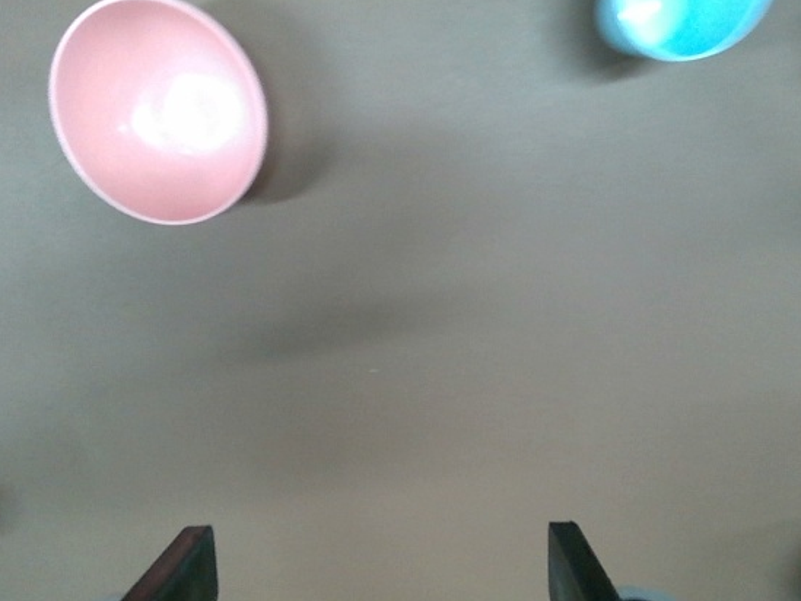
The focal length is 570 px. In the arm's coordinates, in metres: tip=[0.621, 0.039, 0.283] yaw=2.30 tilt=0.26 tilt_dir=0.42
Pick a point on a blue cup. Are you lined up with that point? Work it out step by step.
Blue cup: at (673, 16)
Going straight down, the gripper lands at: (432, 271)
Error right in the picture ~ 0.155 m
Error up in the picture ~ 0.169 m
Picture right, in the arm's axes = (cos(yaw), sin(yaw)) = (cos(2.30), sin(2.30)) = (-0.666, 0.746)
Picture up, in the arm's axes = (-sin(yaw), cos(yaw)) = (-0.746, -0.666)
Move = error right * picture right + error up * picture up = 0.155 * (-0.666, 0.746) + 0.169 * (-0.746, -0.666) = (-0.229, 0.003) m
Goal = tip + move = (0.621, 0.039) + (-0.229, 0.003) = (0.392, 0.042) m
Distance to move = sqrt((-0.229)**2 + 0.003**2) = 0.229 m
Lined up (within 0.02 m)? 0.229 >= 0.02, so no
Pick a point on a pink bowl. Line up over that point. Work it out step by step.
Pink bowl: at (158, 107)
Going straight down, the gripper lands at: (432, 271)
Error right in the picture ~ -0.185 m
Error up in the picture ~ 0.120 m
Picture right, in the arm's axes = (cos(yaw), sin(yaw)) = (cos(2.30), sin(2.30)) = (-0.666, 0.746)
Picture up, in the arm's axes = (-sin(yaw), cos(yaw)) = (-0.746, -0.666)
Move = error right * picture right + error up * picture up = -0.185 * (-0.666, 0.746) + 0.120 * (-0.746, -0.666) = (0.034, -0.218) m
Goal = tip + move = (0.621, 0.039) + (0.034, -0.218) = (0.655, -0.179) m
Distance to move = sqrt(0.034**2 + (-0.218)**2) = 0.221 m
Already lined up (within 0.02 m)? 0.221 >= 0.02, so no
